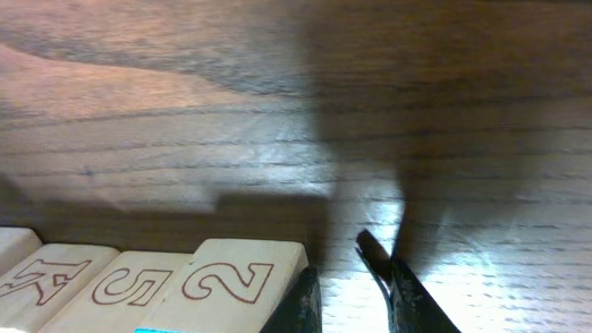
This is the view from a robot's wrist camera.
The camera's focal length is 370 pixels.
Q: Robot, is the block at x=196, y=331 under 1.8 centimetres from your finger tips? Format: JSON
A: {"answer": false}
